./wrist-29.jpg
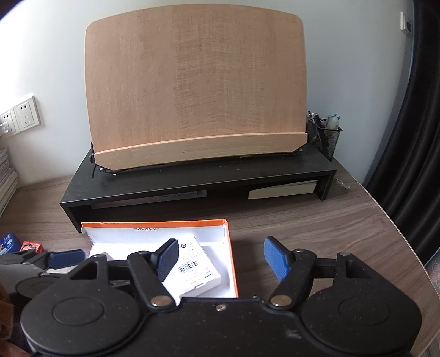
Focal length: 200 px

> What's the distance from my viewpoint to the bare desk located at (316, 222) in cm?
~34.1cm
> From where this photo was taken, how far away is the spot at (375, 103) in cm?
~49.6cm
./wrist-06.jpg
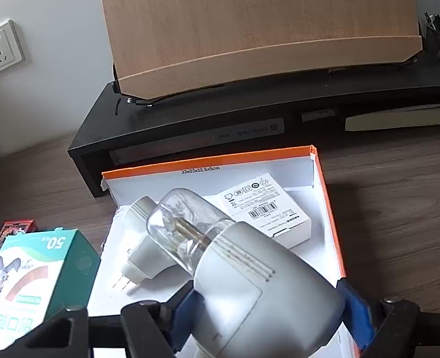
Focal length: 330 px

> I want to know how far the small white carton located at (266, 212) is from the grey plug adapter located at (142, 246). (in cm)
~11.0cm
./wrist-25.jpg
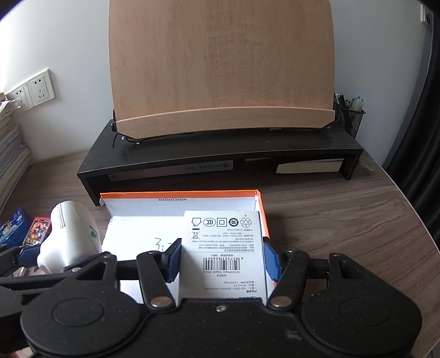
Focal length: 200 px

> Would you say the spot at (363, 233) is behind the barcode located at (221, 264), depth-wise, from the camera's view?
yep
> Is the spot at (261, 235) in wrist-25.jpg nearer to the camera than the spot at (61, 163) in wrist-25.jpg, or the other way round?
the spot at (261, 235) in wrist-25.jpg
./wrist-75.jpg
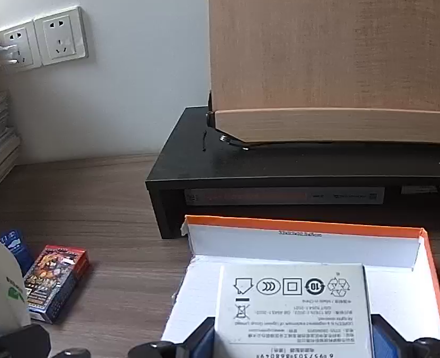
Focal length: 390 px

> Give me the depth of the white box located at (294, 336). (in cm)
~11.8cm
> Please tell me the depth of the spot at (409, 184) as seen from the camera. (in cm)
~35.9cm
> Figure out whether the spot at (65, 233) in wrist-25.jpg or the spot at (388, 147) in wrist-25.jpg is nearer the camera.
the spot at (65, 233) in wrist-25.jpg
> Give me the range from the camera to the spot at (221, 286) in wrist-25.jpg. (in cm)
~11.2cm
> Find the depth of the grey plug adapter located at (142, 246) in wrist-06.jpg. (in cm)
~27.1cm
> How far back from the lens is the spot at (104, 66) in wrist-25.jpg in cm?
~33.1cm
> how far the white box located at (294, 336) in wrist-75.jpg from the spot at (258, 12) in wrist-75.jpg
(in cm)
~36.0cm
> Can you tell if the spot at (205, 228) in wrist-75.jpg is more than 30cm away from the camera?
yep
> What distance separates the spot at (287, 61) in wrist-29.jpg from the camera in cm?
~29.8cm
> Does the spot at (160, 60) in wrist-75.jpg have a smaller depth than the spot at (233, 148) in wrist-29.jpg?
nope
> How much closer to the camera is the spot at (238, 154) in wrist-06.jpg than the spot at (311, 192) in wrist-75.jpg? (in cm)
11.4cm
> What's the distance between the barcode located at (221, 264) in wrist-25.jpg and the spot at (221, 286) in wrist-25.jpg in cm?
~1.4cm
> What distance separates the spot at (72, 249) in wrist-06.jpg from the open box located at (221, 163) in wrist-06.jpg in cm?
~19.1cm
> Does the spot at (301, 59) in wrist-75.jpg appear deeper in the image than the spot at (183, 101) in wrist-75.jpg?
nope
